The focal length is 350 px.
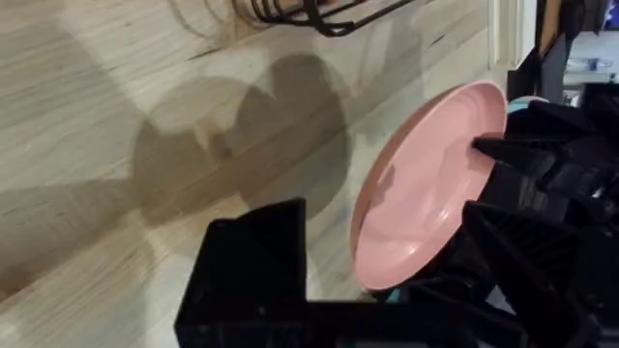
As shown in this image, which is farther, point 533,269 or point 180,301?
point 180,301

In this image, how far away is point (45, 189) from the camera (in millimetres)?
224

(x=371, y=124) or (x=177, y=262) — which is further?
(x=371, y=124)

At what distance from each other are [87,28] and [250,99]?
0.441ft

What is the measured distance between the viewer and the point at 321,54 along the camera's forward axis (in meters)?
0.376

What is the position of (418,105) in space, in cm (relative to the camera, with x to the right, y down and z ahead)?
(17.5, -11.2, 55.2)

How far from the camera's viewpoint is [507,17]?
67.5 centimetres

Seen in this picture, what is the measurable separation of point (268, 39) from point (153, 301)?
24.9 cm

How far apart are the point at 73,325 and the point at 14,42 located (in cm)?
19.0

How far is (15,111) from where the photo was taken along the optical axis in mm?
206

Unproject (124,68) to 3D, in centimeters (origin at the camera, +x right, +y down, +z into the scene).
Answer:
(-12.6, -7.5, 24.2)

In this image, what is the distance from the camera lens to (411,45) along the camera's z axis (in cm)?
50.2

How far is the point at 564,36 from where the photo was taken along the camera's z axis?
1702mm

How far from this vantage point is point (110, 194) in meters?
0.252

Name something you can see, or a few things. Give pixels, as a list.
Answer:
- plate (420, 188)

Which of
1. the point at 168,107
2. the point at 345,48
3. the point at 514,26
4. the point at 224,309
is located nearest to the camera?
the point at 224,309

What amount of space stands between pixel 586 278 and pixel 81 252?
0.284 m

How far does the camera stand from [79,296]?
251mm
